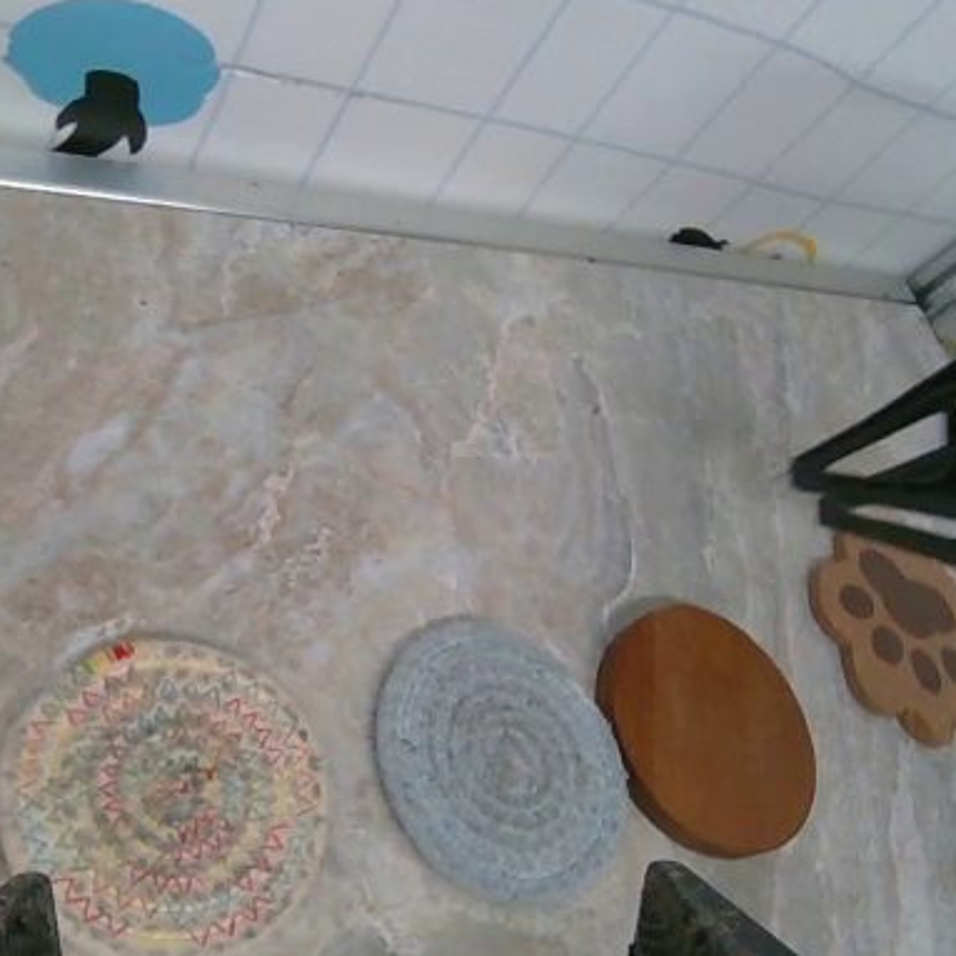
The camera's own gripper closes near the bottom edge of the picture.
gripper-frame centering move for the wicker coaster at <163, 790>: Left: 56 millimeters, then down: 127 millimeters.
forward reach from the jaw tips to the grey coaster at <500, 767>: 222 millimeters.
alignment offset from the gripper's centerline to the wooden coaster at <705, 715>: Right: 154 millimeters, then down: 165 millimeters.
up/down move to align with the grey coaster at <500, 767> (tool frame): Down: 155 millimeters.
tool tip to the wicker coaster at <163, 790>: 223 millimeters.
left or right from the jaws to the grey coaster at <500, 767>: Right.
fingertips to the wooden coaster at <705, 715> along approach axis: 271 millimeters.
